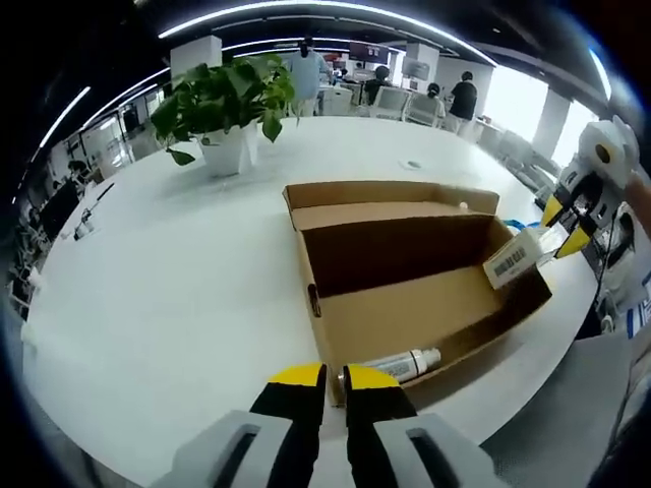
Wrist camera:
Q1. i need the depth for the leafy plant at (x=226, y=98)
(in meters)
A1. approx. 0.256 m

Q2. Guess how far the surface at (x=164, y=194) is from the lens. (in meters)
A2. approx. 0.400 m

Q3. Which is closer to the camera if you compare the white table at (x=183, y=295) and the white pot at (x=226, y=153)?
A3. the white table

Q4. Where along the depth axis is the surface at (x=426, y=92), counting from the camera, in meters?
A4. approx. 2.203 m

Q5. What's the camera's distance to the surface at (x=506, y=353), in meters?
A5. approx. 0.213 m

Q6. closest to cam between the surface at (x=247, y=139) and the surface at (x=375, y=254)?
A6. the surface at (x=375, y=254)

